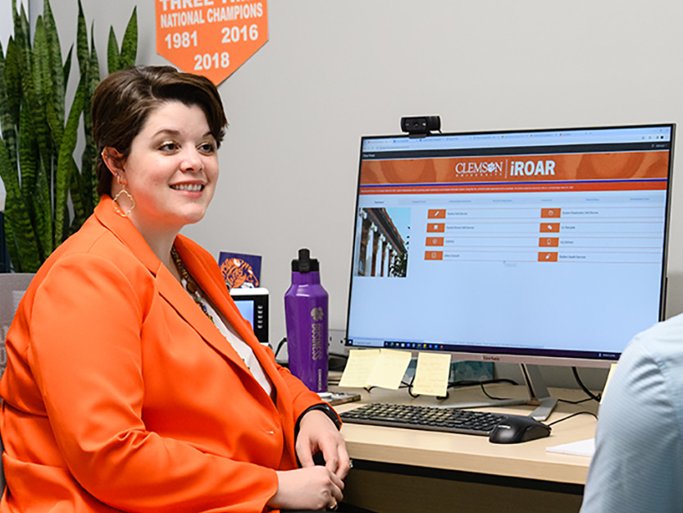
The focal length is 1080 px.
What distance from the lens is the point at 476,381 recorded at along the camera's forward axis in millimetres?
2334

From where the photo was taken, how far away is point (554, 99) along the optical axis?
2357 millimetres

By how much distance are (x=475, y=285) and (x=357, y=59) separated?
0.79 m

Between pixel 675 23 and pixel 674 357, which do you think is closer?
pixel 674 357

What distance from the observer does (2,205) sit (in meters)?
3.07

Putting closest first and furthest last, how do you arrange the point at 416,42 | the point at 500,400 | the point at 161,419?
the point at 161,419, the point at 500,400, the point at 416,42

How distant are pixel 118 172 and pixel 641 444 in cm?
112

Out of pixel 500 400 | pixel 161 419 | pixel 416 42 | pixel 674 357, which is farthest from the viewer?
pixel 416 42

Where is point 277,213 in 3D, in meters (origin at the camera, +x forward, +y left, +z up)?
(2.76, 0.16, 0.11)

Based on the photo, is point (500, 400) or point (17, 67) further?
point (17, 67)

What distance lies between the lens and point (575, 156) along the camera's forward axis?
2.01 m

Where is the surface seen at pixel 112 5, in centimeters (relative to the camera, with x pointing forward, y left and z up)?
(302, 64, 70)

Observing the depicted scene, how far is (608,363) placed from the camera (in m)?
1.93

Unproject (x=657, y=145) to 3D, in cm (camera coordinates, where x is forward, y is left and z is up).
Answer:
(193, -57, 20)

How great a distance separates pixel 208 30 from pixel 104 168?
1139mm

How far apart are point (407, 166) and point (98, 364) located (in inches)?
36.3

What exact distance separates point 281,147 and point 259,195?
14cm

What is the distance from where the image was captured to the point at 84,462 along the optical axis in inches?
56.9

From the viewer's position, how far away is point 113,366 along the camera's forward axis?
4.79ft

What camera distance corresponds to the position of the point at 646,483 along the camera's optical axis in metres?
0.87

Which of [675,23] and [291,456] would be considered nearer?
[291,456]

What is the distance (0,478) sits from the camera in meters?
1.56

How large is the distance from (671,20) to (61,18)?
1.76 meters
